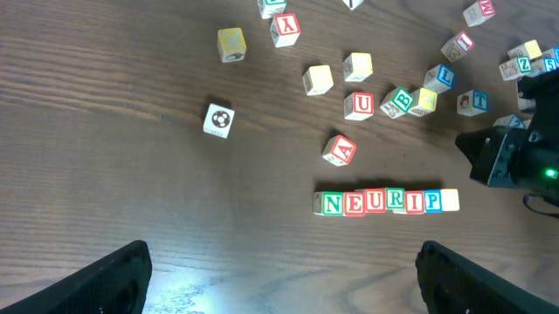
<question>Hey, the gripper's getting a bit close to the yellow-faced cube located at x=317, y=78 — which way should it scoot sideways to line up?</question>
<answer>Right</answer>
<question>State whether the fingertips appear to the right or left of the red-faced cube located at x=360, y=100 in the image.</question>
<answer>Left</answer>
